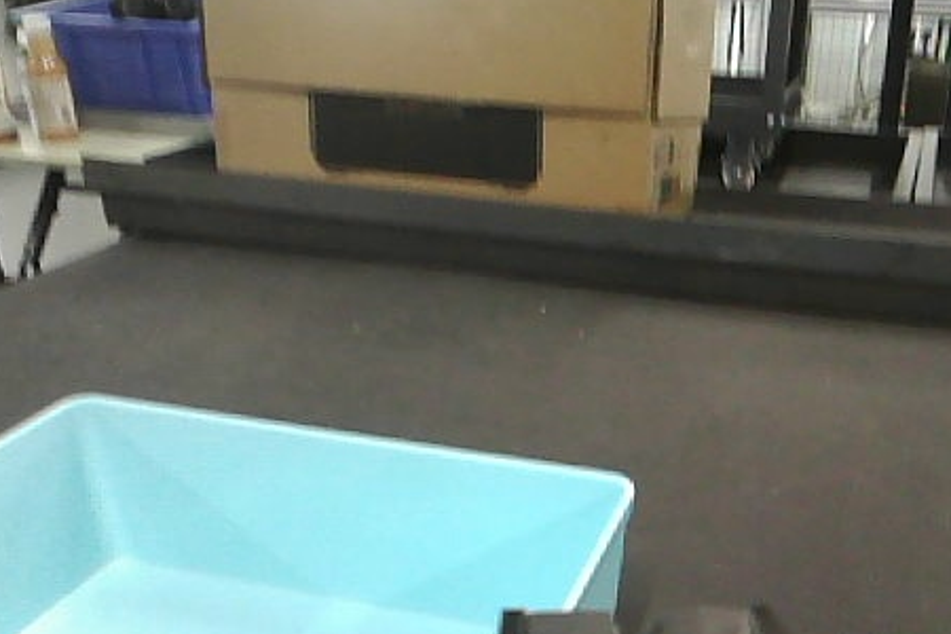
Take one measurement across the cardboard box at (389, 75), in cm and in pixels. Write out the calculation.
Real size ~ 52.1 cm
Opposite edges: (209, 67), (709, 90)
Apparent size = sqrt((709 - 209)**2 + (90 - 67)**2) = 501 px
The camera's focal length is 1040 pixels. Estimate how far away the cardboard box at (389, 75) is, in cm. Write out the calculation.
Depth = focal length * real size / apparent size = 1040 * 52.1 / 501 = 108.2 cm
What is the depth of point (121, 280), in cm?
104.3
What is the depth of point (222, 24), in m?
1.054
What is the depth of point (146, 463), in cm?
58.3
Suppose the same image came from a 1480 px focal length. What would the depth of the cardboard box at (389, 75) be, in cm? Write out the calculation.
Depth = focal length * real size / apparent size = 1480 * 52.1 / 501 = 153.9 cm
